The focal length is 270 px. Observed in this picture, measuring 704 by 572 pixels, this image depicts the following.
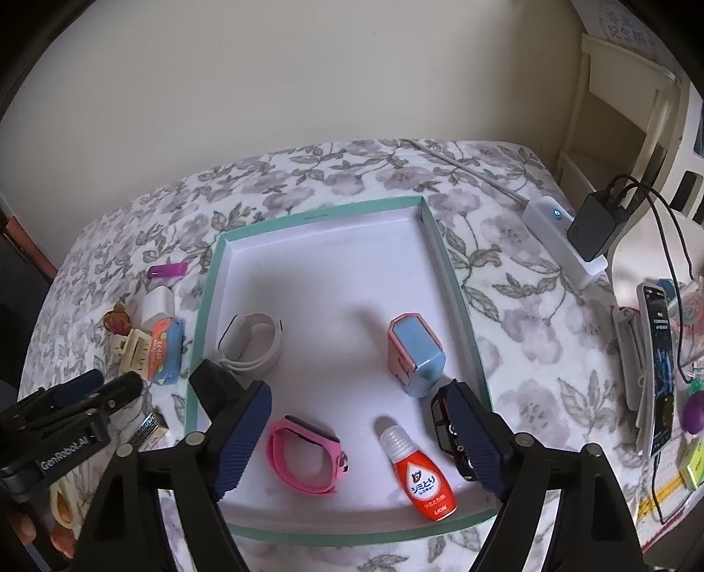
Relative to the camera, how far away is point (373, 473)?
0.17 m

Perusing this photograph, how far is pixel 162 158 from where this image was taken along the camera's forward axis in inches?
16.03

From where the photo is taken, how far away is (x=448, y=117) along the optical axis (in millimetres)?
357

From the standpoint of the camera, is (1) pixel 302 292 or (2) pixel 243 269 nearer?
(1) pixel 302 292

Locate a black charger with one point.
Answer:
(592, 227)

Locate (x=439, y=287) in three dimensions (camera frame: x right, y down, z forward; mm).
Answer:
(74, -21, 236)

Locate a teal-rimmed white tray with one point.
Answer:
[458, 282]

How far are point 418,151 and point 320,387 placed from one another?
36.4 cm

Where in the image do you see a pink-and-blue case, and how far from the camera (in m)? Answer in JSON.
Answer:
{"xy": [414, 357], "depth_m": 0.138}

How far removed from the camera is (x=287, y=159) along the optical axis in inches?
15.40

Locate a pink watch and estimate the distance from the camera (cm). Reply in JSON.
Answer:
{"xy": [306, 453], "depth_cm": 18.1}

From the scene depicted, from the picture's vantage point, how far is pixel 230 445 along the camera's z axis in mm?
69

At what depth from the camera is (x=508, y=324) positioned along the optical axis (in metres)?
0.21

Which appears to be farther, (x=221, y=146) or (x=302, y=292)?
(x=221, y=146)

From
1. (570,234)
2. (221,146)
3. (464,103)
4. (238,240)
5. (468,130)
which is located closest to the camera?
(570,234)

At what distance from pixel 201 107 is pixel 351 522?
0.62 m

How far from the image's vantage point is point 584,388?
170 millimetres

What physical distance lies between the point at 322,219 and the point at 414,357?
0.20 m

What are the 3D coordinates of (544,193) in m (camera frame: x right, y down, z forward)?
(0.267, -0.167, 0.293)

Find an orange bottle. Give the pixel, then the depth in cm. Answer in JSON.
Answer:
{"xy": [425, 475], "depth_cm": 14.7}

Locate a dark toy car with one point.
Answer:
[445,427]

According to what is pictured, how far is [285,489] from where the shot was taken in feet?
0.55

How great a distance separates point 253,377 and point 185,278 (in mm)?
179
